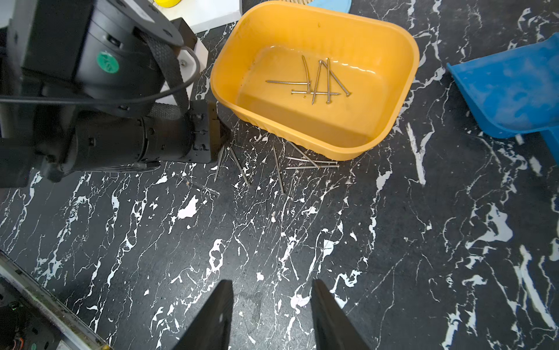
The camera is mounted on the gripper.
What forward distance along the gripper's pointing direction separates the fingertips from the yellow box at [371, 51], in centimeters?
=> 25.0 cm
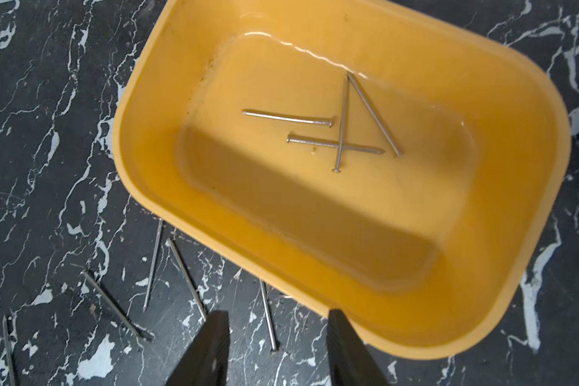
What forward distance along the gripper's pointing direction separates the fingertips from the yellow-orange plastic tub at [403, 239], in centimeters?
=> 9.9 cm
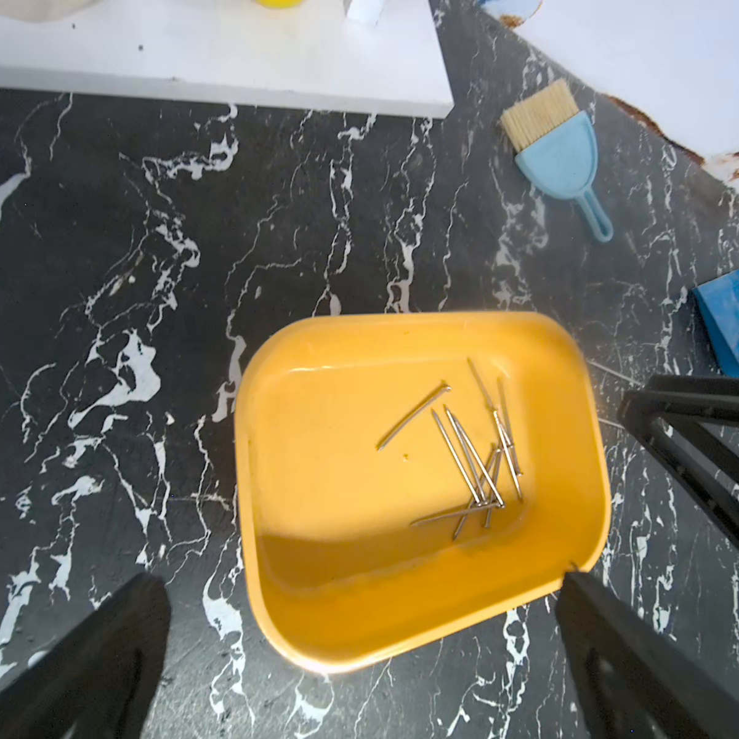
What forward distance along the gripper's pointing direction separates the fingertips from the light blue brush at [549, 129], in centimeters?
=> 39.6 cm
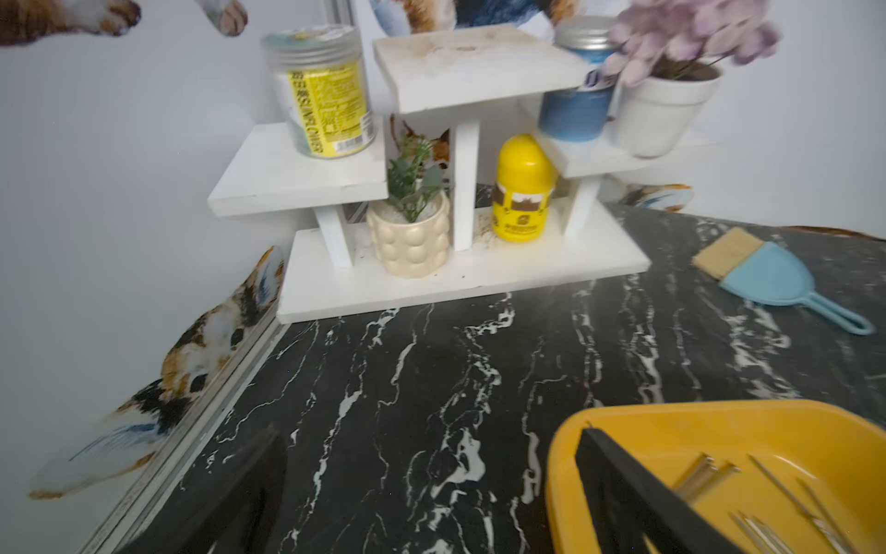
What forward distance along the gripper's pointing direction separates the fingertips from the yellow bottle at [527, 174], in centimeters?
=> 29.2 cm
